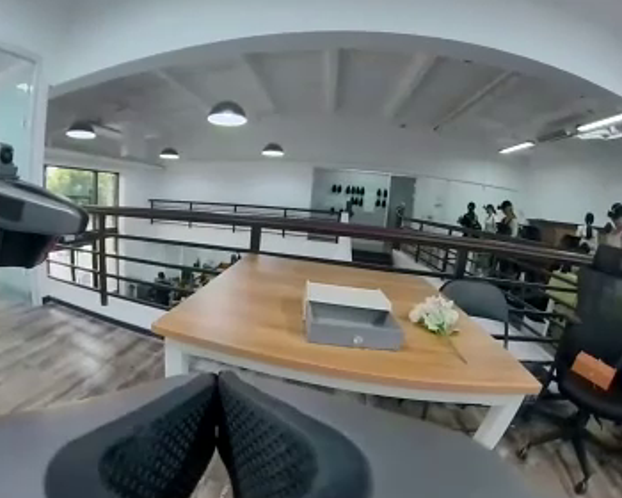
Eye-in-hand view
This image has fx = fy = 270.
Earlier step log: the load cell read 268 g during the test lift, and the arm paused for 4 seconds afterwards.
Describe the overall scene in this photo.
A wooden-topped table with white legs stands beside a dark railing on an upper level of a bright indoor space, with a grey box and a white flower on it. Black chairs are at the right, and people can be seen in the background. Dome-shaped lamps hang from the ceiling.
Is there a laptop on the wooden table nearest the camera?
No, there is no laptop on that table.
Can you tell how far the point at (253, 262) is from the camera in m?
1.47 metres.
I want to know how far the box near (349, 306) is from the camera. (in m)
0.83 metres.
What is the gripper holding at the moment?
The gripper isn't holding anything.
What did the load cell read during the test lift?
268 g
